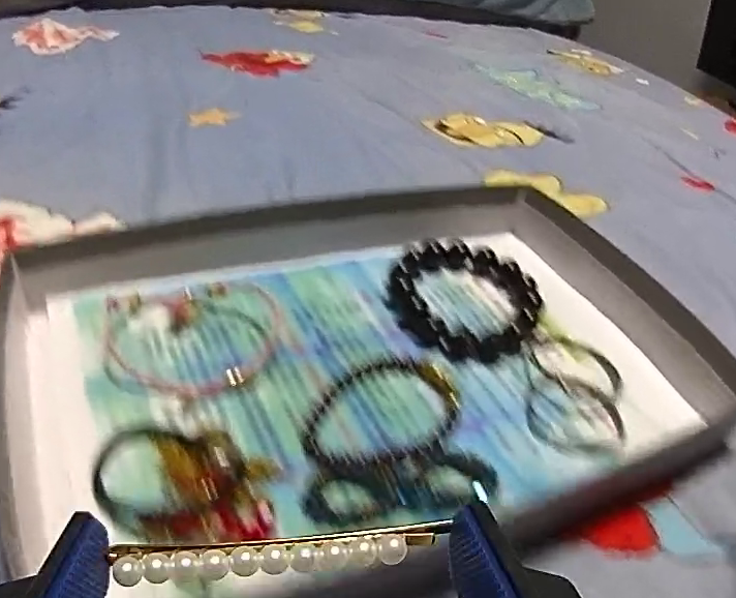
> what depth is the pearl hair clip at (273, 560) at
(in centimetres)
11.1
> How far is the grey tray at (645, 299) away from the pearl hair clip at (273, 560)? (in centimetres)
26.1
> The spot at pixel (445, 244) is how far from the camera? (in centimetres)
36.9
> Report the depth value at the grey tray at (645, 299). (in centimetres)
30.9
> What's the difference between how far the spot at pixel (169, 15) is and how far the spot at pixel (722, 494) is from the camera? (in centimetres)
65.2
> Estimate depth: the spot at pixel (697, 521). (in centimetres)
22.0
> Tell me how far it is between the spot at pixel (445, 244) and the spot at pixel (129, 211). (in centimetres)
18.8
